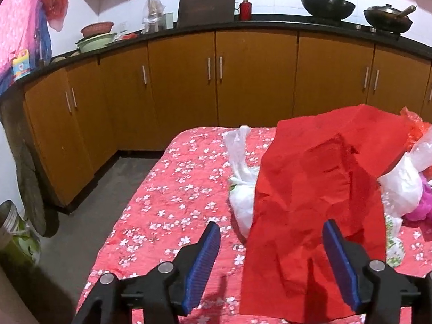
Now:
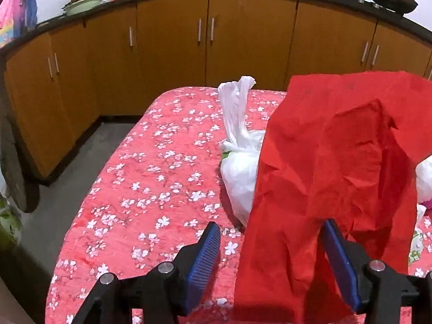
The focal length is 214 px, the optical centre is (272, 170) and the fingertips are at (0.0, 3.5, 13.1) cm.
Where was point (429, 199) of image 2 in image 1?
[410, 211]
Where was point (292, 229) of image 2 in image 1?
[281, 240]
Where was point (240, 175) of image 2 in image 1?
[243, 202]
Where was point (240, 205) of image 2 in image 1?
[244, 225]
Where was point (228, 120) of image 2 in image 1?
[233, 160]
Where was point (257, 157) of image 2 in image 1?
[254, 187]
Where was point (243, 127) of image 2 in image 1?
[244, 165]
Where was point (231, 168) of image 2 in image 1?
[236, 197]
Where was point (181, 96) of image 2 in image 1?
[196, 136]
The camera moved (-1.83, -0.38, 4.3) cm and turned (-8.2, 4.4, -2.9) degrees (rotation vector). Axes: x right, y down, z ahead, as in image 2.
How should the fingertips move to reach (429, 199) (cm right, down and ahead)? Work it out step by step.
Match in image 1: (410, 211)
Lens distortion: too large to triangulate
Depth by eye ≈ 15.2 cm
Right of the camera ≈ 13.9 cm
Down from the camera ≈ 2.6 cm
From the fingertips = (right, down, depth) - fingertips = (13.9, 2.6, 15.2) - (0.0, 3.5, 13.1) = (13.9, -0.9, 2.1) cm
Between the fingers? no
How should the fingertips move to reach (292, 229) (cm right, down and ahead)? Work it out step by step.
Match in image 1: (281, 240)
Lens distortion: small
With the camera's turn undone = (281, 240) rotated by (8.2, -4.4, 2.9) degrees = (262, 207)
Shift in x = 262 - 292 = -30 px
Pixels from centre = 262 - 272 = -10 px
Depth = (focal length · move right - pixels from centre · move ahead) / shift = (214 · (-1.83) - (-10) · 4.3) / (-30) = (-391.62 - (-43)) / (-30) = -348.62 / (-30) = 11.6 cm
Right of the camera = (x - centre x) · depth / focal length = (292 - 272) · 11.6 / 214 = 1.1 cm
Down from the camera = (y - centre y) · depth / focal length = (229 - 170) · 11.6 / 214 = 3.2 cm
From the fingertips = (right, down, depth) - fingertips = (1.1, 3.2, 11.6) - (0.0, 3.5, 13.1) = (1.1, -0.3, -1.5) cm
Between the fingers? yes
